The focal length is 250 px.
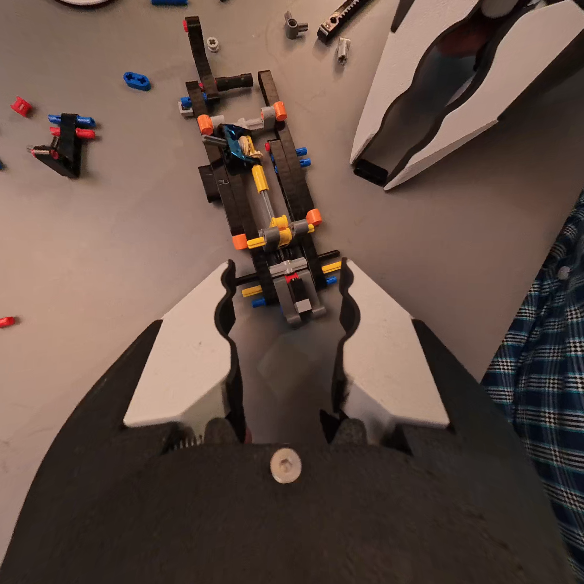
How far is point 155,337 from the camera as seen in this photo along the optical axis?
0.271 feet

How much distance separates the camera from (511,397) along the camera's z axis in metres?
0.181

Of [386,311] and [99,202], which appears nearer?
[386,311]

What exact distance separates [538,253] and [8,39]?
387mm

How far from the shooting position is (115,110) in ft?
0.529

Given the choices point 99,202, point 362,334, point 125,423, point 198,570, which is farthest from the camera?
point 99,202

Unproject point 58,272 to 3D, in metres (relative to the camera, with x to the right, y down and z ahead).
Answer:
(-0.139, -0.011, 0.150)

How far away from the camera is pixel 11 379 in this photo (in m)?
0.142

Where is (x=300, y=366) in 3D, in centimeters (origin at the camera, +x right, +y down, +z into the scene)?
(0.5, 4.8, 16.4)

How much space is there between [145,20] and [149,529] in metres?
0.267

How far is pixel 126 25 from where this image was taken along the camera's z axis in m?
0.166

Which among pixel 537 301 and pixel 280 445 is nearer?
pixel 280 445

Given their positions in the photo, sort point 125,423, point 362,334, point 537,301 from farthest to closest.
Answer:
point 537,301, point 362,334, point 125,423

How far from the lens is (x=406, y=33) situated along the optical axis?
126 mm

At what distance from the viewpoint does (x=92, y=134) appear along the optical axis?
0.154m

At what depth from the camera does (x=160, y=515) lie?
43 mm

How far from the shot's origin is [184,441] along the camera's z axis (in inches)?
2.56

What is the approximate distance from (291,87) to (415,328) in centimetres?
18.6

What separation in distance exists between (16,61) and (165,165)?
0.110 metres

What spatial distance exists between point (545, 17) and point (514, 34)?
0.010 metres

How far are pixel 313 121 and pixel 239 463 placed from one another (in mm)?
202

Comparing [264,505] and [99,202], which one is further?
[99,202]

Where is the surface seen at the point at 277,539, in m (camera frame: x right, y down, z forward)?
(-0.002, 0.039, 0.041)
